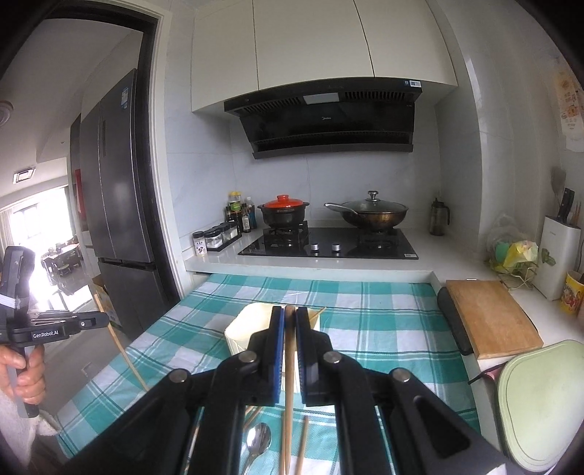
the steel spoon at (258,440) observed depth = 0.27 m
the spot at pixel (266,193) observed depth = 1.36 m
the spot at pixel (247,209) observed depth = 1.33 m
